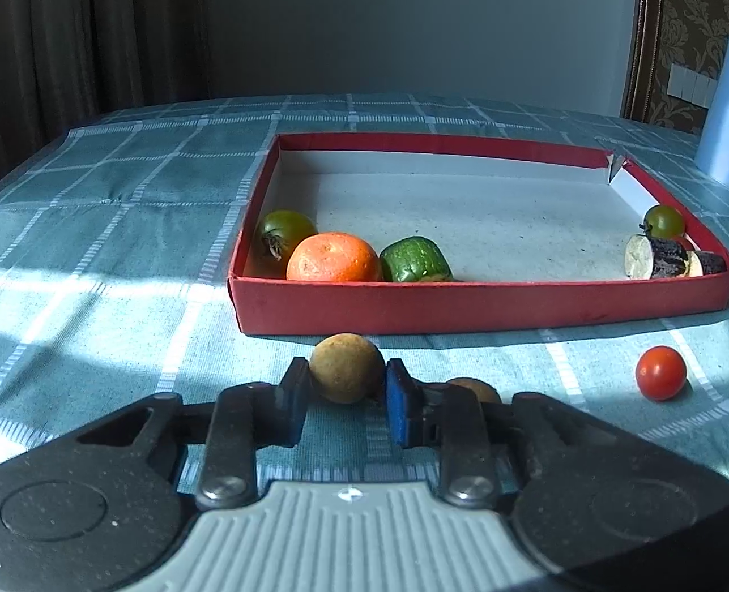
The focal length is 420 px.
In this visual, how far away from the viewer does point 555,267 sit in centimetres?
24.7

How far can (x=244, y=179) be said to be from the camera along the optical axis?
324 millimetres

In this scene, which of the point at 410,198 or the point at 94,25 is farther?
the point at 94,25

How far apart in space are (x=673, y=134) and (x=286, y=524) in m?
0.895

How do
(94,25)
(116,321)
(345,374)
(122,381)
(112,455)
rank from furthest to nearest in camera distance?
(94,25)
(116,321)
(122,381)
(345,374)
(112,455)

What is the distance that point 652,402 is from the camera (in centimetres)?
16.3

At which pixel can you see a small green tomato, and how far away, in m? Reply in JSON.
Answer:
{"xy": [665, 221], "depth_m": 0.252}

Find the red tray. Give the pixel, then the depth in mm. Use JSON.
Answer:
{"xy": [473, 303], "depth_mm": 184}

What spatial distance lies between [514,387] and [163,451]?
0.482 ft

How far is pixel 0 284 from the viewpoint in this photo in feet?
0.669

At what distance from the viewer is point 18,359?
16.0 centimetres

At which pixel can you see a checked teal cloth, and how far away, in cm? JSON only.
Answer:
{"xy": [76, 187], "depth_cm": 31.3}

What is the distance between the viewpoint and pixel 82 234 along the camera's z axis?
253mm

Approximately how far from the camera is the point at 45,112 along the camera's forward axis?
600 millimetres

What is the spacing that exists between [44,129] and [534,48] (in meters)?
1.213

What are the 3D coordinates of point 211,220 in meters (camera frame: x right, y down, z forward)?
(-0.105, -0.051, 0.273)

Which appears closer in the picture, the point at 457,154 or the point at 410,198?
the point at 410,198

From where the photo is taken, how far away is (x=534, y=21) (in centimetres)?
89.3

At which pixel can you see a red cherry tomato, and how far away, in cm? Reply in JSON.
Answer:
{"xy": [660, 372], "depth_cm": 15.6}

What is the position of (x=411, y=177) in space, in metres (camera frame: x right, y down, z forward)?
(0.038, -0.094, 0.327)

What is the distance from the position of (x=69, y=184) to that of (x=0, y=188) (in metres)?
0.126

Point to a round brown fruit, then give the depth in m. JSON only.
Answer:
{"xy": [347, 368], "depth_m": 0.140}
